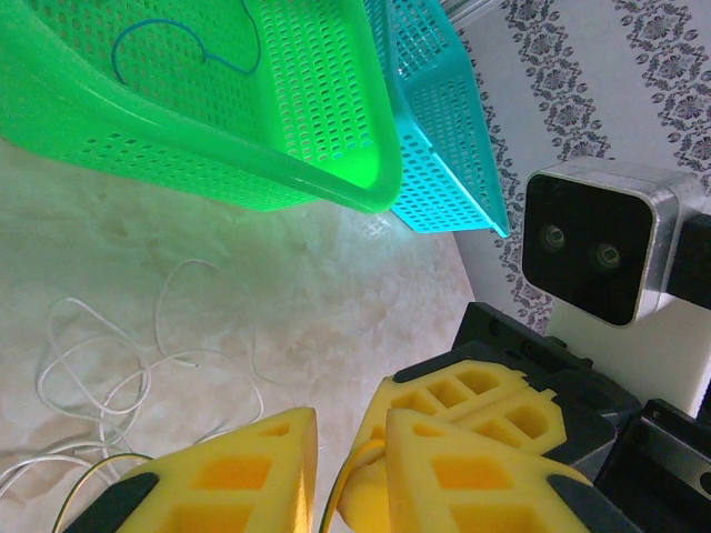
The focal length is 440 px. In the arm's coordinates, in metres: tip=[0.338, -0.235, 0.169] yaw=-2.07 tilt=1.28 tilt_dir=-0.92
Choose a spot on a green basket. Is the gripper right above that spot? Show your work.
Green basket: at (294, 132)
Spot straight below the gripper: (34, 487)
Gap right in the image ≈ 0.076 m
Gap up in the image ≈ 0.264 m
Image right, in the arm's axes = (cos(yaw), sin(yaw)) = (cos(-2.07), sin(-2.07)) = (-0.479, -0.878)
Image up, in the arm's axes = (-sin(yaw), cos(yaw)) = (0.878, -0.479)
Move = gap right · image right + gap up · image up = 0.076 · (-0.479, -0.878) + 0.264 · (0.878, -0.479) = (0.195, -0.193) m
Goal = tip + move = (0.338, -0.235) + (0.195, -0.193) = (0.533, -0.428) m
Distance to move = √(0.195² + (-0.193)²) = 0.274 m
Lined up (within 0.02 m)? 0.274 ≥ 0.02, so no
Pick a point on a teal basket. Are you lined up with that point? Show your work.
Teal basket: at (450, 193)
Spot straight below the gripper: (34, 487)
Gap right in the image ≈ 0.241 m
Gap up in the image ≈ 0.294 m
Image right, in the arm's axes = (cos(yaw), sin(yaw)) = (cos(-2.07), sin(-2.07)) = (-0.479, -0.878)
Image up, in the arm's axes = (-sin(yaw), cos(yaw)) = (0.878, -0.479)
Move = gap right · image right + gap up · image up = 0.241 · (-0.479, -0.878) + 0.294 · (0.878, -0.479) = (0.143, -0.352) m
Goal = tip + move = (0.338, -0.235) + (0.143, -0.352) = (0.481, -0.587) m
Distance to move = √(0.143² + (-0.352)²) = 0.380 m
Lined up (within 0.02 m)? 0.380 ≥ 0.02, so no
